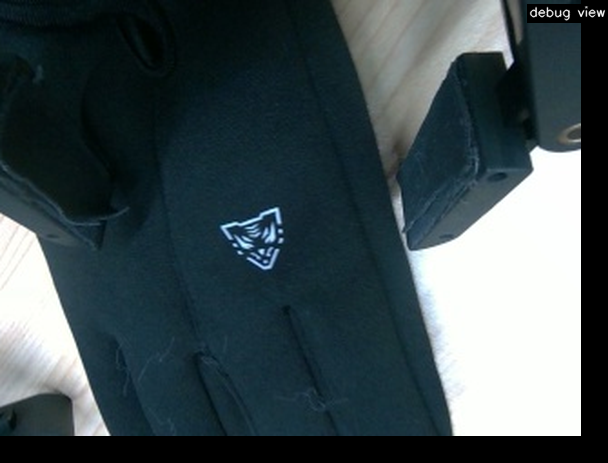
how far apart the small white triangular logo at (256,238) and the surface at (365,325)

1.4 inches

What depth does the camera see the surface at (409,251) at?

3.8 inches

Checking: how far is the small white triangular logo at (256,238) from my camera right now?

3.8 inches

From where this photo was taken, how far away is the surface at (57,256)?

4.5 inches

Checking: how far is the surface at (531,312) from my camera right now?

4.4 inches

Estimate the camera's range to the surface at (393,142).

3.5 inches

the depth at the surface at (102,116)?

3.8 inches

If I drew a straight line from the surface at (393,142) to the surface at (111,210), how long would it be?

2.7 inches

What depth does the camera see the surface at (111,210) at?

3.8 inches

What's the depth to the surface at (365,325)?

4.0 inches

